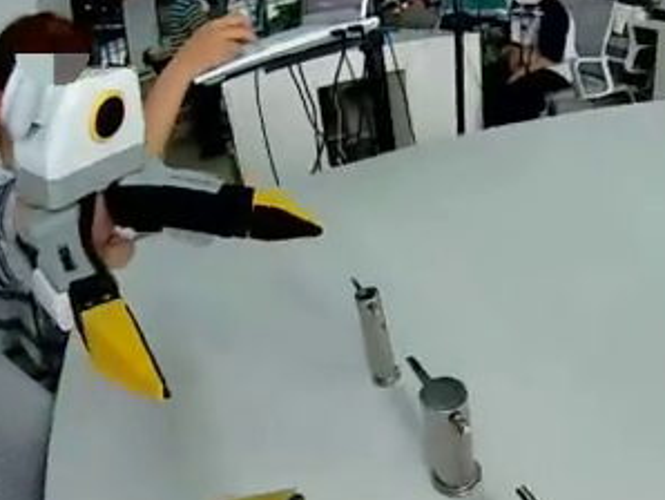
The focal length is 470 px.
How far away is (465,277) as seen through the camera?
353 mm

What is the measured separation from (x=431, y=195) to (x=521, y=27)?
2.115m

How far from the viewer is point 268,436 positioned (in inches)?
10.42

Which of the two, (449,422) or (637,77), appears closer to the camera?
(449,422)

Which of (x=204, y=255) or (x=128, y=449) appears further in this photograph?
(x=204, y=255)

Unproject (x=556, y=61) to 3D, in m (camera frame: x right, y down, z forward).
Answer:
(1.080, -1.007, 2.102)

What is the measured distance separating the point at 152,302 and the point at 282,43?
35.9 cm

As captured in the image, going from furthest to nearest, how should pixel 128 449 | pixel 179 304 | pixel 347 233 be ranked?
pixel 347 233 > pixel 179 304 > pixel 128 449

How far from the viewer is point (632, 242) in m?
0.345

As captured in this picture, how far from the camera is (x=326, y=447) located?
24.7 centimetres

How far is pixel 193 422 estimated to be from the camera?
11.31 inches

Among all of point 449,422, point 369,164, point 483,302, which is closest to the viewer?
point 449,422

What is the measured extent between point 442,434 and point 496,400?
3.17 inches

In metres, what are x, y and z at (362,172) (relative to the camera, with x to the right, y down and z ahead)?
(0.035, -0.096, 0.589)

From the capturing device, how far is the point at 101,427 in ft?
0.994

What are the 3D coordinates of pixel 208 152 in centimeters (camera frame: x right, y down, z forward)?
(-106.1, -79.8, 380.5)

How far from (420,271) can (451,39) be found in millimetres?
1863

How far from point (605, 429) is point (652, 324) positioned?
100 mm

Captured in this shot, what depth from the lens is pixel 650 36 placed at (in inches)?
107.16

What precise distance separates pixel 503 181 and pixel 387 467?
36.4 cm

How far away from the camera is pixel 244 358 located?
33.2 centimetres

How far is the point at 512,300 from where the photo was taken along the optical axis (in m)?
0.317

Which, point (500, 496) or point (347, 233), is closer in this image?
point (500, 496)
